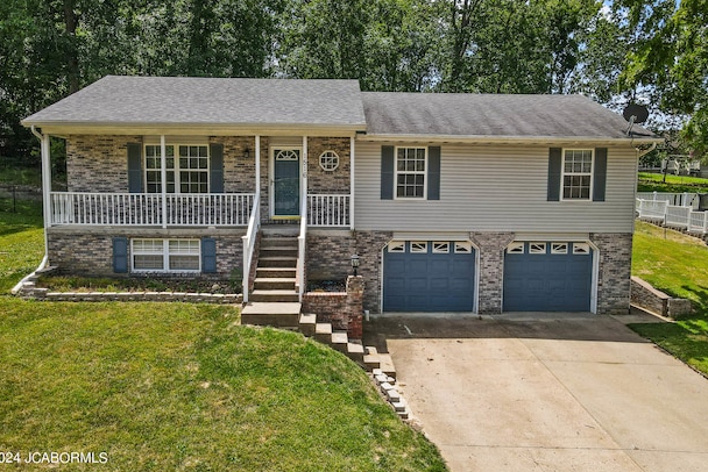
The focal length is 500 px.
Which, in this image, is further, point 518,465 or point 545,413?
point 545,413

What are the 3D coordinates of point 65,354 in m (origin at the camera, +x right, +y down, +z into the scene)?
(-4.61, 1.89, 7.94)

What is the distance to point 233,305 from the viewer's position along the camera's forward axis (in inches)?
400

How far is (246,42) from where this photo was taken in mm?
24772

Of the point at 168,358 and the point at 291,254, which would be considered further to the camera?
the point at 291,254

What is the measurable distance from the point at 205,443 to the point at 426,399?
380cm

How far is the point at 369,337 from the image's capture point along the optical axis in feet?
36.1

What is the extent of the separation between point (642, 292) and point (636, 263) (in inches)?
102

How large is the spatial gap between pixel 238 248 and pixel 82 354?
436 cm

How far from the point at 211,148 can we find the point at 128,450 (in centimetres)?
809

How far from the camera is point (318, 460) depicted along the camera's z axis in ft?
20.0

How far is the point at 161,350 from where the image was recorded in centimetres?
815

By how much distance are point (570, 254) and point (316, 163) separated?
7.11 meters

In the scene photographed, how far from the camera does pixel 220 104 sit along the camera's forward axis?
12.6 m

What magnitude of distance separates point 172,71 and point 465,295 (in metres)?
17.8

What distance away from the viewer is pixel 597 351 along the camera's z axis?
422 inches

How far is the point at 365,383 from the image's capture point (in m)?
8.21

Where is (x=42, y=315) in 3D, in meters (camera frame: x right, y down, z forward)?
(-5.90, 1.51, 9.38)

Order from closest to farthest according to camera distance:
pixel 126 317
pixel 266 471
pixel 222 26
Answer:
pixel 266 471, pixel 126 317, pixel 222 26

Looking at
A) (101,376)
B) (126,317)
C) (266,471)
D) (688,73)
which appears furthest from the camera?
(688,73)

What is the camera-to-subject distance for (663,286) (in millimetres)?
14680

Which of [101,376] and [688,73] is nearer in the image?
[101,376]

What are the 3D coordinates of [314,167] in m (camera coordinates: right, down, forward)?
(-0.99, -1.73, 12.60)
